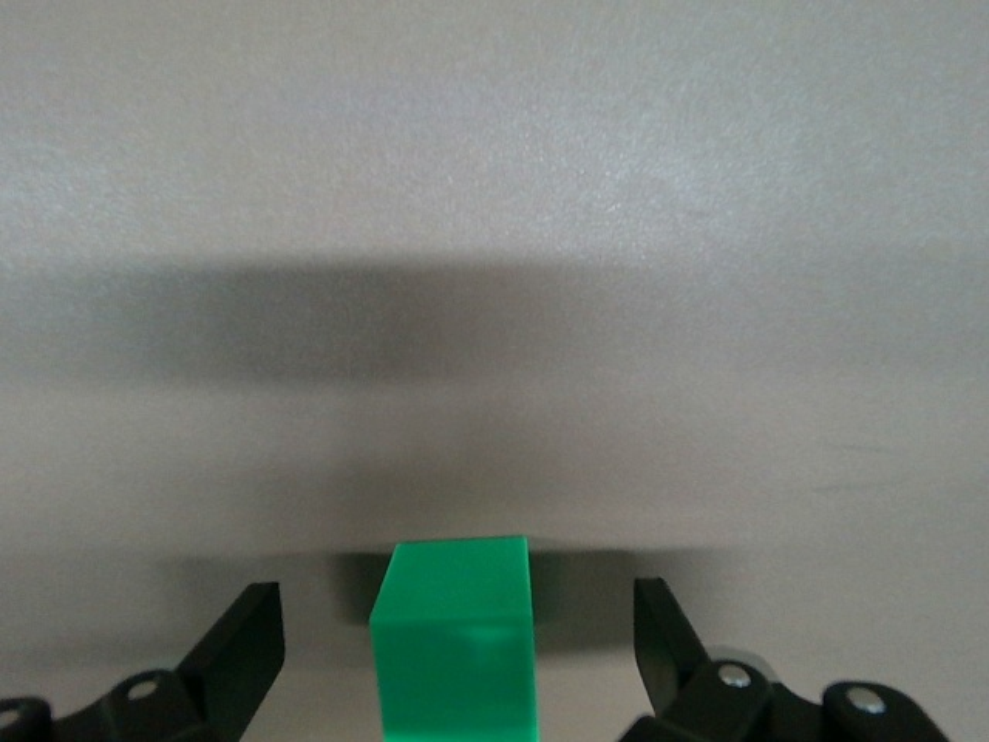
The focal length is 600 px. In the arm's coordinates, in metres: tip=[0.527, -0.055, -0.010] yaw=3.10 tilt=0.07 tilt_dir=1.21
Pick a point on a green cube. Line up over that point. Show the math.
Green cube: pixel (458, 657)
Where the gripper would land: (458, 591)
Error right in the image ≈ 0.003 m
Error up in the image ≈ 0.004 m
Image right, in the arm's axes = (cos(yaw), sin(yaw)) = (cos(3.10), sin(3.10)) = (-0.999, 0.042)
Image up, in the arm's axes = (-sin(yaw), cos(yaw)) = (-0.042, -0.999)
Move = error right × image right + error up × image up = 0.003 × (-0.999, 0.042) + 0.004 × (-0.042, -0.999) = (-0.003, -0.004) m
New position = tip + move = (0.527, -0.055) + (-0.003, -0.004) = (0.524, -0.059) m
Length of the move = √((-0.003)² + (-0.004)²) = 0.005 m
Lined up before moving (within 0.02 m)? 0.005 < 0.02, so yes
